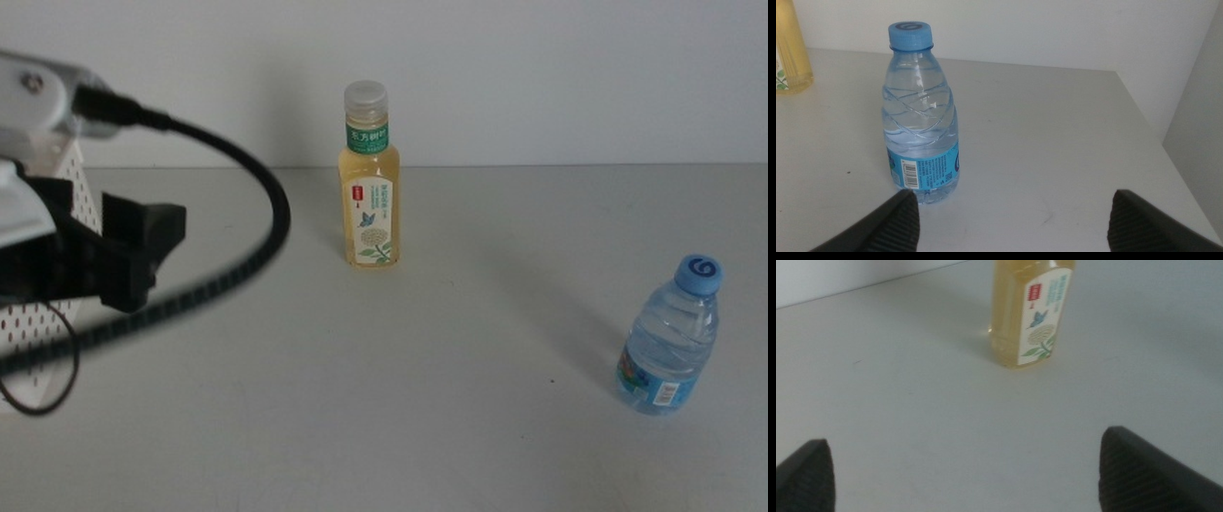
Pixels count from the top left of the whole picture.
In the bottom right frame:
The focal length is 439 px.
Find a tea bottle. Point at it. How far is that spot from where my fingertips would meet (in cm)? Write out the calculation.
Where the fingertips would meet: at (975, 461), depth ≈ 11.9 cm
Tea bottle: at (1032, 280), depth ≈ 34.9 cm
Forward = object depth - fingertip depth = 34.9 - 11.9 = 23.0 cm
Right of the fingertips ≈ 5.2 cm
Down from the fingertips ≈ -8.8 cm
Distance = √(forward² + right² + down²) = √(23.0² + 5.2² + (-8.8)²) = 25.2 cm
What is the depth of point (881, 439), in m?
0.41
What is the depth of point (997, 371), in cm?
45.3
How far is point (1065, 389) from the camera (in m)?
0.43
